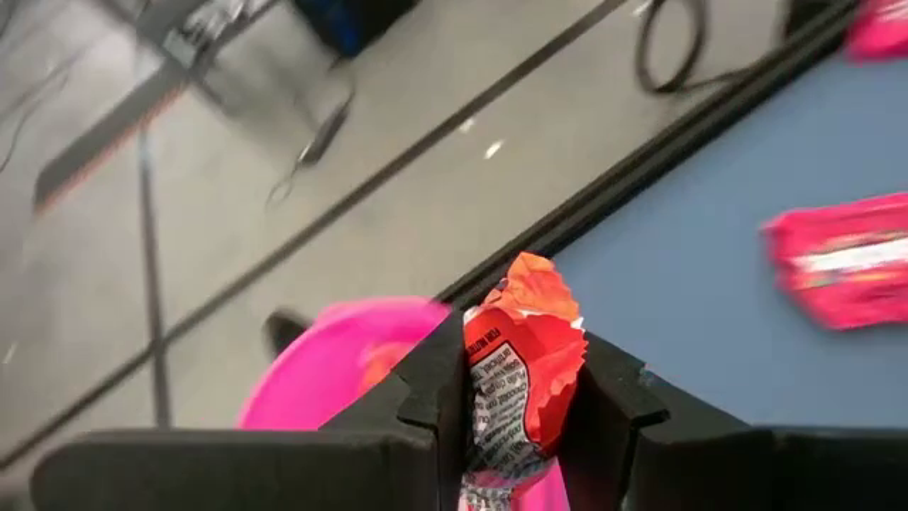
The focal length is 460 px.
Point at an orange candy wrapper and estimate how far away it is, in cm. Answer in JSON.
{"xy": [521, 328], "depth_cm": 8.0}
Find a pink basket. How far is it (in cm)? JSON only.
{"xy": [363, 332], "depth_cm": 22.5}
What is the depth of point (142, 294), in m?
1.94
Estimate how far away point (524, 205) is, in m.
1.40
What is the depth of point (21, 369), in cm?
204.4
